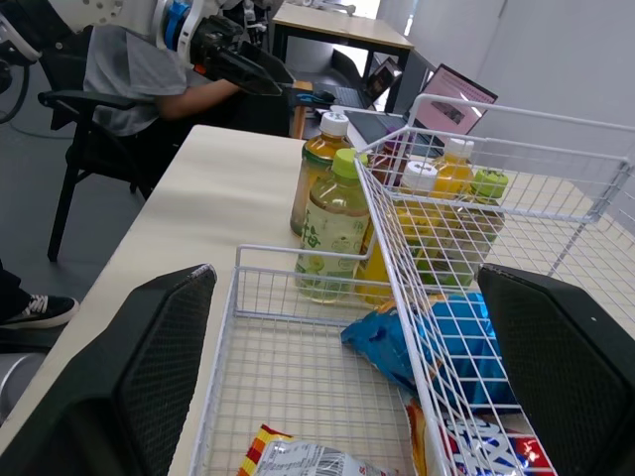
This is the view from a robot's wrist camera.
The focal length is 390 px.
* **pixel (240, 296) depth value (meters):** 0.37
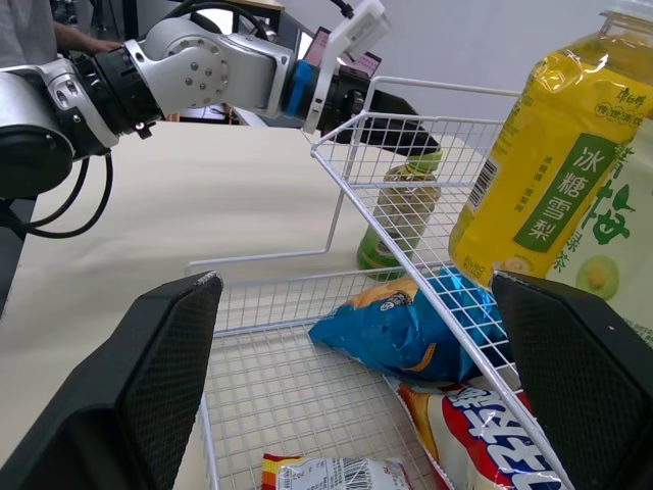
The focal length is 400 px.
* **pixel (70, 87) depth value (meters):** 0.27
